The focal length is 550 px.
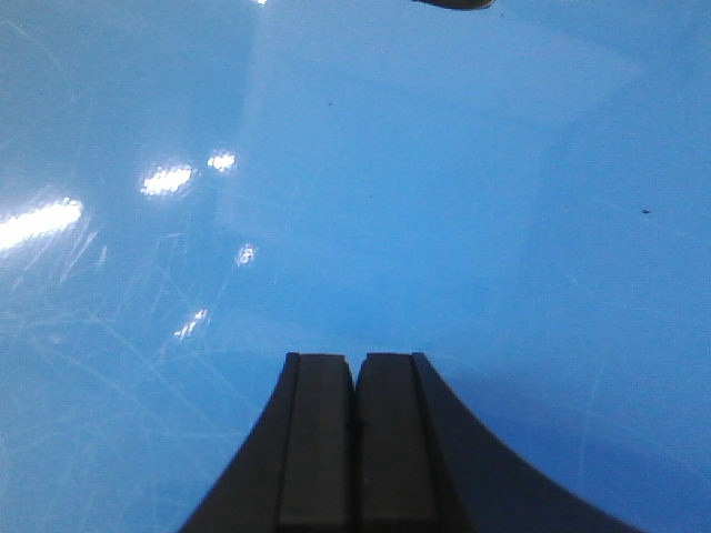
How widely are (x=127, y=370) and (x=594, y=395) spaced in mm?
161

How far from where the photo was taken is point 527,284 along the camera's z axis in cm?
20.0

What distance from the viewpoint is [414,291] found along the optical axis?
0.199 m

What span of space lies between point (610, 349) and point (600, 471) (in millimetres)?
41

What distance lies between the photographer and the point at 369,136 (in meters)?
0.209

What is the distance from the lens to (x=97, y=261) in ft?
0.649

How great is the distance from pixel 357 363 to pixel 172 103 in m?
0.122

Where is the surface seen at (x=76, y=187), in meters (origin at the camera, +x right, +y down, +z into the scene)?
(-0.102, -0.022, 0.202)

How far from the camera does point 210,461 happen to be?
181 mm

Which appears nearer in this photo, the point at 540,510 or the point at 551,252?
the point at 540,510

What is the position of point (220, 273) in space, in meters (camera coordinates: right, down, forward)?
(-0.049, 0.010, 0.199)

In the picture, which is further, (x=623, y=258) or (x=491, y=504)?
(x=623, y=258)

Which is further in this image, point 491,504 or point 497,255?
point 497,255

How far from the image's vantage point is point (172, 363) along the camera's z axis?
0.191 meters

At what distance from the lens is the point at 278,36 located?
228 millimetres

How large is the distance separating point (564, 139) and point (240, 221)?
0.124 metres

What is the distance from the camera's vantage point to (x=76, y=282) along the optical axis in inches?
7.69

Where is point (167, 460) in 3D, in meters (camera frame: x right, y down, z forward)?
(-0.062, 0.069, 0.181)

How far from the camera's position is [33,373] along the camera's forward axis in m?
0.187

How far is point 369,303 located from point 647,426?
0.103 metres

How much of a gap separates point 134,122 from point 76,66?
0.109ft
